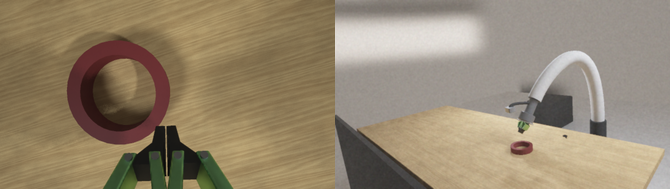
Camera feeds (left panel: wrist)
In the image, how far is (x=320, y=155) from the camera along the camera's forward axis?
6.71 inches

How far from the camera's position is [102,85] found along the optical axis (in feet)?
0.575

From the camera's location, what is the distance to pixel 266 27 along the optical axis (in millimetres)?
163

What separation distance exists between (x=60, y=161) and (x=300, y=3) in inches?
12.72

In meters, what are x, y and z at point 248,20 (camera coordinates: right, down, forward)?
(0.087, -0.079, 0.163)

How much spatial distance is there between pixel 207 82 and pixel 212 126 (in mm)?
50

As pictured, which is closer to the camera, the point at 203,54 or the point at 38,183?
the point at 203,54

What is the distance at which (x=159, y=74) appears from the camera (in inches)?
5.80

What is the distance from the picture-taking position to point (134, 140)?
154 mm

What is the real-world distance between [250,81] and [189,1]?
0.360ft

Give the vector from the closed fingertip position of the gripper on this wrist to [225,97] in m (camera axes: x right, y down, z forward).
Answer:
(0.066, -0.027, 0.057)

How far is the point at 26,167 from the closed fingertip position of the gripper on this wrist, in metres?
0.195

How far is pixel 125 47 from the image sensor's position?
0.482 feet

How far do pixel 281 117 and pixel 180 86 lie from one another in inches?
4.59

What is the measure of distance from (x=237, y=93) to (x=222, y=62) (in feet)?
0.125

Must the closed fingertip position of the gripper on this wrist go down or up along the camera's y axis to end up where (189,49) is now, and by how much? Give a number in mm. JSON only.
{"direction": "up", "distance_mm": 80}

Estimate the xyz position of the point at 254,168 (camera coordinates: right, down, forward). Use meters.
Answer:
(0.099, 0.084, 0.175)

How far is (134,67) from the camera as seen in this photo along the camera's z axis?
0.172 m

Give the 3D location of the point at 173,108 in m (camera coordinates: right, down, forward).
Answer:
(0.007, 0.016, 0.174)

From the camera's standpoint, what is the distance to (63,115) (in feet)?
0.590

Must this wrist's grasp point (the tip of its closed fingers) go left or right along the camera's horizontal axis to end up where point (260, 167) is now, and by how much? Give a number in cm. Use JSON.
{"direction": "right", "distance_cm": 10.8}

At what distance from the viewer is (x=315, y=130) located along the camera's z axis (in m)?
0.169

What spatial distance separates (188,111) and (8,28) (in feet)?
0.743
